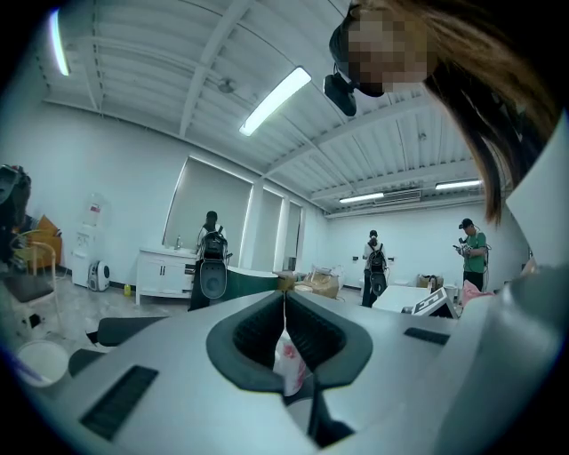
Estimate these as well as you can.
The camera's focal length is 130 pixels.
Input: How far does the camera sit from pixel (x=332, y=270)?
Output: Around 3.02 metres.
Input: how much farther is pixel (x=400, y=208) compared to pixel (x=354, y=150)
Output: Around 1.12 metres.
Input: If you measured straight from pixel (x=400, y=208) to pixel (x=257, y=283) with a ruler, what would you get?
Output: Around 4.61 metres.
Input: how far away is pixel (x=244, y=115) from pixel (x=332, y=270)
Output: Around 3.66 metres.
Input: Is pixel (x=388, y=224) located more distant from the camera compared to pixel (x=257, y=283)? Write 1 for yes and 0 for no.
Output: 1
Input: How far from the camera would you say pixel (x=257, y=263) is?
Output: Around 3.47 metres.
